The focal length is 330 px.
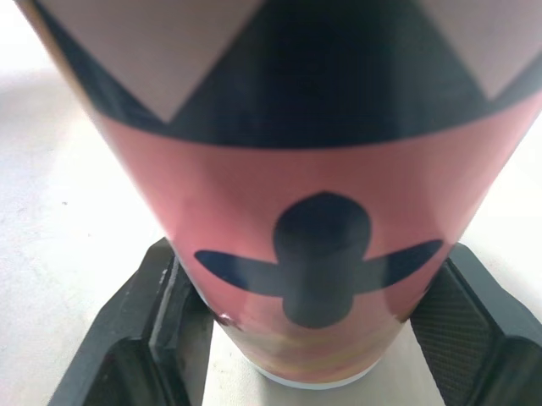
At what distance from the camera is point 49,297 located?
124 millimetres

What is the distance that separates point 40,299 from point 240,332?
0.327 ft

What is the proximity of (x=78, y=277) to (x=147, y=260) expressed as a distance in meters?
0.081

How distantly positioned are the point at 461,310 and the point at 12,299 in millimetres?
150

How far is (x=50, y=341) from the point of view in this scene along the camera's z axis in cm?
11.4

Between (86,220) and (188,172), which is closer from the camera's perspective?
(188,172)

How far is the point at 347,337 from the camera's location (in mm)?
63

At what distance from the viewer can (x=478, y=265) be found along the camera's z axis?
6.7cm

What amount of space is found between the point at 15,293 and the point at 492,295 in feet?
0.511

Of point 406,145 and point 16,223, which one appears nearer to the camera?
point 406,145

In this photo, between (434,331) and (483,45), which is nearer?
(483,45)

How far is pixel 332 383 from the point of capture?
0.082 m

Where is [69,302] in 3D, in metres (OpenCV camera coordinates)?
(-0.075, 0.037, 0.122)

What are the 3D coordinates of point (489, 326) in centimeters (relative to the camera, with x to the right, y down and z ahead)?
(3.7, 2.1, 5.7)

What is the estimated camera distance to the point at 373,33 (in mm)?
29

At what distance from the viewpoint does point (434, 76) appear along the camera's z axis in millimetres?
33

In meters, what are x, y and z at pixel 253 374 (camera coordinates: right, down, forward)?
(-0.006, 0.049, 0.095)

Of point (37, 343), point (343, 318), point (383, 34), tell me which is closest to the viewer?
point (383, 34)

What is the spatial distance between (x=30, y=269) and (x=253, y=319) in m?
0.121

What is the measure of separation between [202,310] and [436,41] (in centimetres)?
6.2

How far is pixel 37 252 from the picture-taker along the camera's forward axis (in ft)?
0.457

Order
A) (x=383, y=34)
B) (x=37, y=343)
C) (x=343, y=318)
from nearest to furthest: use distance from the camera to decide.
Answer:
1. (x=383, y=34)
2. (x=343, y=318)
3. (x=37, y=343)

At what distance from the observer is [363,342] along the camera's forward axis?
0.067 metres
